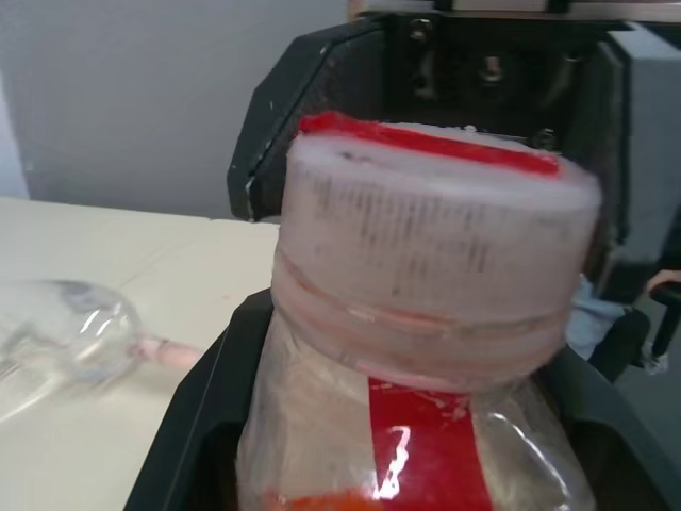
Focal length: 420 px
closest to cam between point (278, 160) and point (538, 58)? Reply in plain English.

From the camera's viewpoint, the closer of point (278, 160) and point (538, 58) is point (278, 160).

closest to cam between point (351, 38) and point (579, 427)? Reply in plain English.

From the camera's viewpoint, the closer of point (351, 38) and point (579, 427) is point (579, 427).

closest to cam between point (242, 185) and point (548, 60)? Reply in plain English.

From the camera's viewpoint, the closer of point (242, 185) and point (548, 60) is point (242, 185).

If I drew a straight line from point (351, 38) to point (579, 427), how long would it be? Reply in plain English.

The distance from point (351, 38) to point (579, 427) is 81 mm.

What's the 3D distance point (362, 122) to point (242, 185)? Reply in plain English.

The direct distance between point (362, 122) and point (242, 185) works out to 20 mm.

What's the depth to point (362, 122)? Reply in plain English.

In this image, the depth of point (362, 122) is roughly 63 mm.

I want to know how far point (278, 160) is from point (548, 60). Reply in plain English.

Measured in 3D, the distance from point (278, 160) to point (548, 60) is 69 mm.

